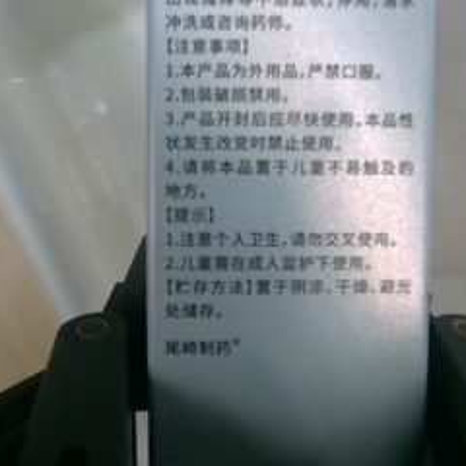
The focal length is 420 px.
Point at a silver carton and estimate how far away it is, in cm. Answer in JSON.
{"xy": [286, 233], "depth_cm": 6.4}
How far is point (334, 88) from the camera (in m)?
0.063
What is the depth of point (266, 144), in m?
0.063
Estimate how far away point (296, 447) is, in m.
0.066
